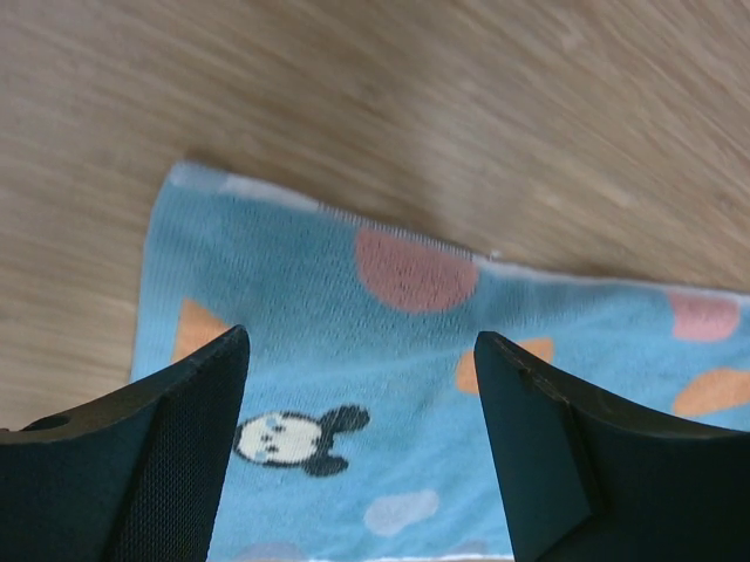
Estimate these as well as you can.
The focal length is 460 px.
### Distance of the blue towel at x=360, y=461 from the gripper fingertips? Measure in inches. Reply in plain English.
The blue towel at x=360, y=461 is 4.2 in away.

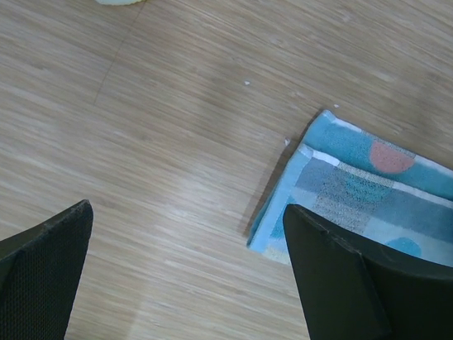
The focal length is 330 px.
### Distance of the blue towel at x=378, y=189 from the gripper fingertips? Measure in inches. Reply in plain English.
The blue towel at x=378, y=189 is 8.8 in away.

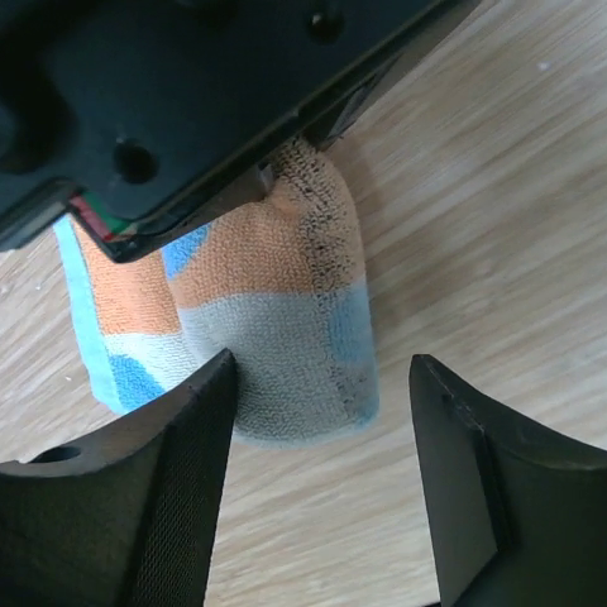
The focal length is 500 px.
### Distance of the cloth at x=267, y=283 from the gripper fingertips? Measure in inches. Reply in plain English.
The cloth at x=267, y=283 is 1.4 in away.

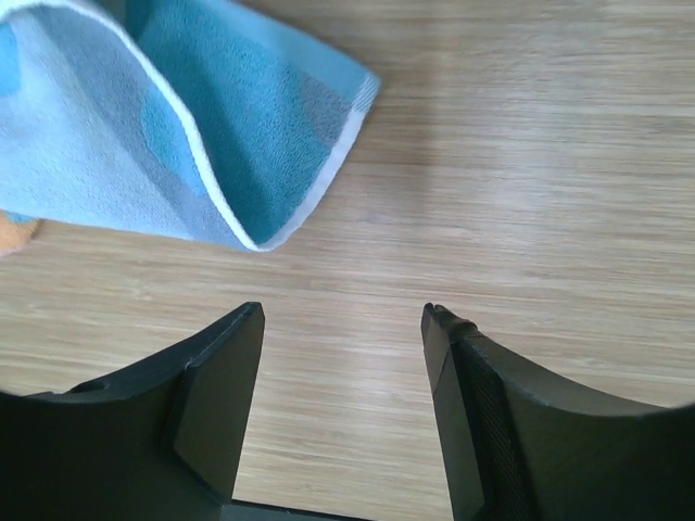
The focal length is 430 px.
### Distance of the light blue towel at x=146, y=160 from the gripper fingertips? Measure in inches. Reply in plain English.
The light blue towel at x=146, y=160 is 4.0 in away.

